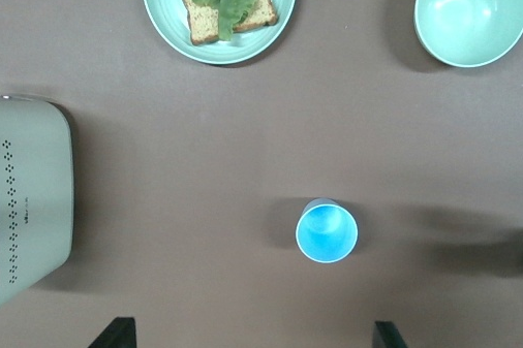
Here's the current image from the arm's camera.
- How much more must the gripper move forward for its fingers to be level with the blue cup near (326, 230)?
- around 16.3 inches
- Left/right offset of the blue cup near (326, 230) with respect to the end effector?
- right: 3.0 inches
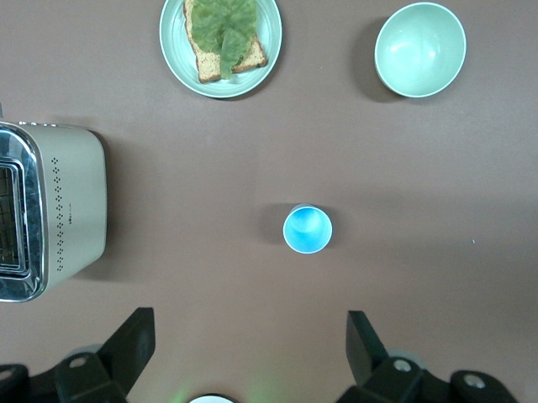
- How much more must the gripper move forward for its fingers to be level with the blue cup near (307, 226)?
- around 16.7 inches
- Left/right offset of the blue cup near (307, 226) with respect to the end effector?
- right: 2.9 inches
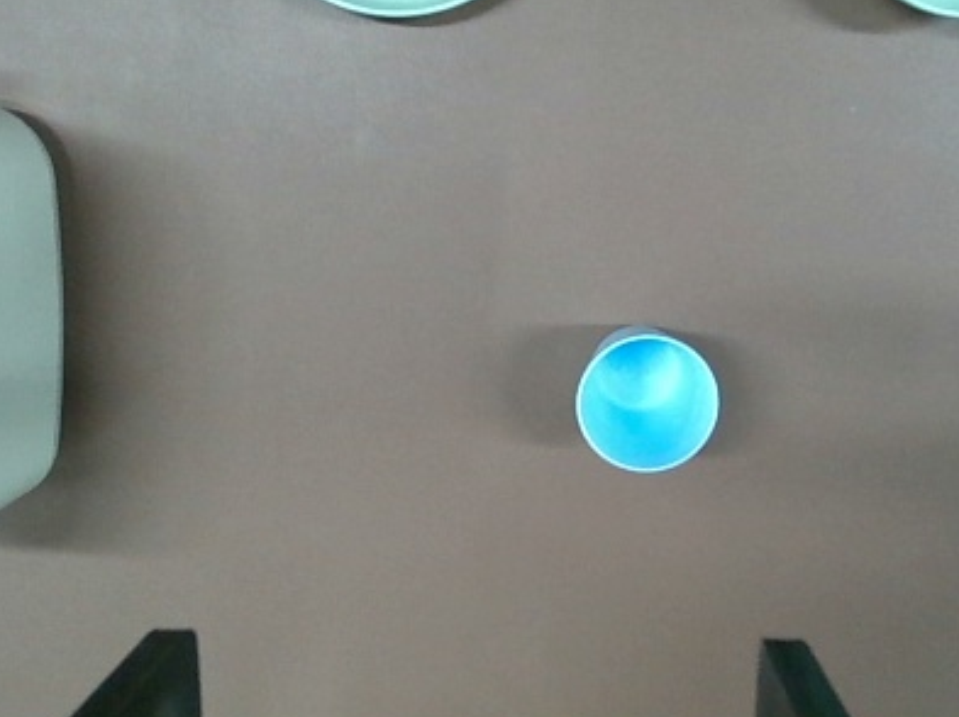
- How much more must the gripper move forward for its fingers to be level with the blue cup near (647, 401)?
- around 16.6 inches
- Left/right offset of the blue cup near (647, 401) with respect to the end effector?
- right: 3.0 inches
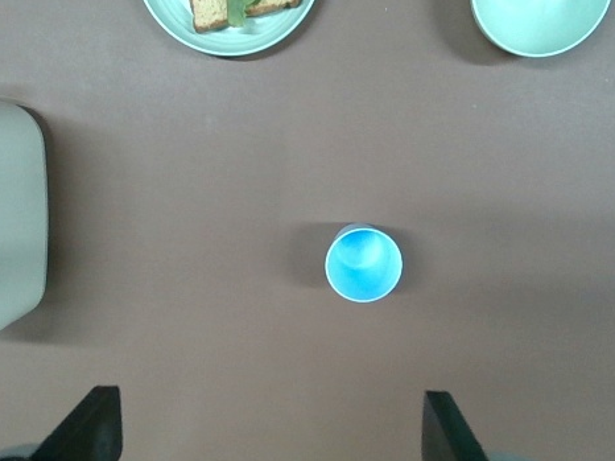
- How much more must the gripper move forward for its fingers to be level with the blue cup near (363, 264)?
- around 16.7 inches
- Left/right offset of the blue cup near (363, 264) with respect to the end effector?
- right: 3.0 inches
